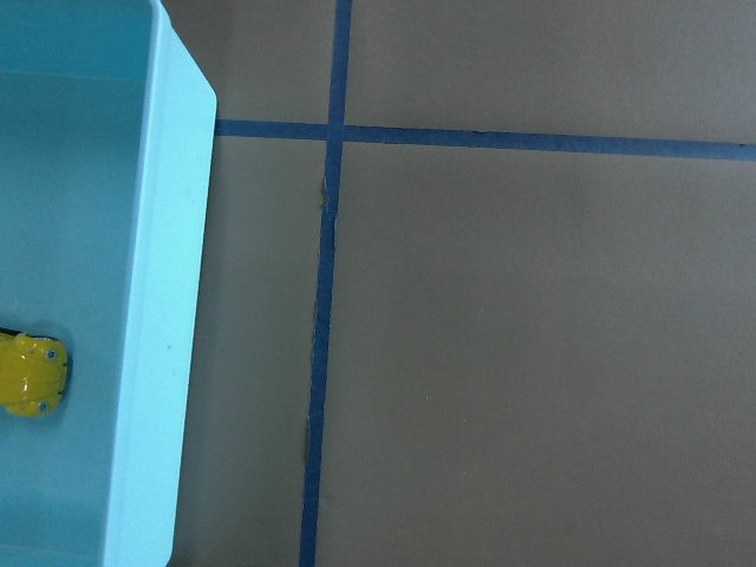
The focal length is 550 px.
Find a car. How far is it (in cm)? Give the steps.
Position in the image: (30, 376)
Edge pixels: (35, 336), (35, 416)
Span in the image = 416 − 336 = 80 px
Actual span ≈ 4.9 cm
Depth = focal length × actual span / span in the image = 550 × 4.9 / 80 = 33.7 cm
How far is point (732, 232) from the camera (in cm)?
33.4
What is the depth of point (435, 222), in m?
0.342
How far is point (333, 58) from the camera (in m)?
0.346
